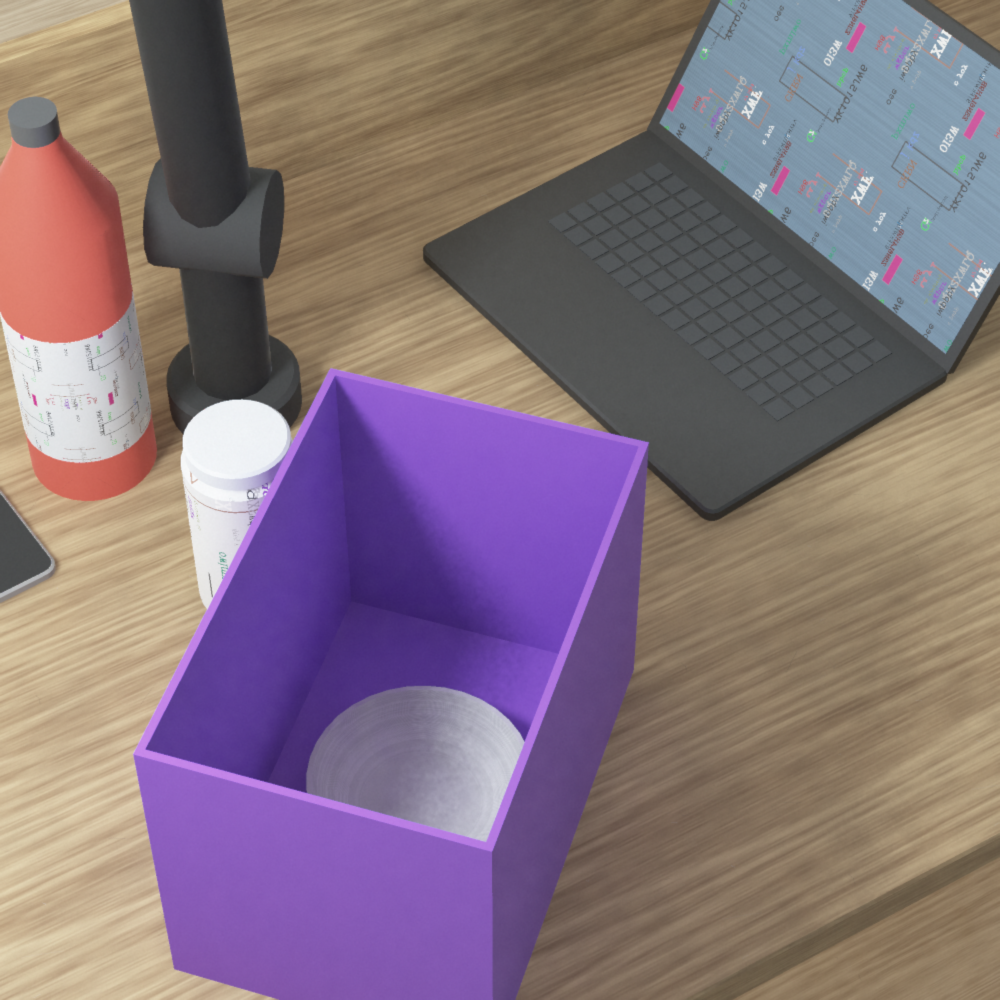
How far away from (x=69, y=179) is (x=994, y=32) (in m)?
0.879

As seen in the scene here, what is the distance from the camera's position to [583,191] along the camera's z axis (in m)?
1.925

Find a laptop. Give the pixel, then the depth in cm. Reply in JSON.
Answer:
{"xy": [762, 243], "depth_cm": 188.7}

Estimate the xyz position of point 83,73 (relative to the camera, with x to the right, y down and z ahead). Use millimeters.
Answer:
(-297, -304, 1776)

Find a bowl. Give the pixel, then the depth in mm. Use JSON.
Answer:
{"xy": [419, 758], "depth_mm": 1579}

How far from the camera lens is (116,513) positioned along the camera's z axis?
172.4 centimetres

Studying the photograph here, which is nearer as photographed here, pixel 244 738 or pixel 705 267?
pixel 244 738

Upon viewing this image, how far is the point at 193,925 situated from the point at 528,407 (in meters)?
0.510

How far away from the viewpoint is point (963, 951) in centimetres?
255.1

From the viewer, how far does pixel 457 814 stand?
155.1cm

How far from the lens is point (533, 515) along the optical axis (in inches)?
60.77

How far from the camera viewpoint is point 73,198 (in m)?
1.552

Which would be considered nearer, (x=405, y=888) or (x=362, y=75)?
(x=405, y=888)

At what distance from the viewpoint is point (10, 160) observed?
1545 millimetres

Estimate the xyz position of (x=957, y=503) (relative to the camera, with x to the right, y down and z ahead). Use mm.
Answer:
(318, 2, 1730)

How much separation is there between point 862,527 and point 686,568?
12.8 cm

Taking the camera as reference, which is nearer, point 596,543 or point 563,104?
point 596,543

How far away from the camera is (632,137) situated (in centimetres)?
197.0

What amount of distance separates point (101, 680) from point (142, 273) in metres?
0.385
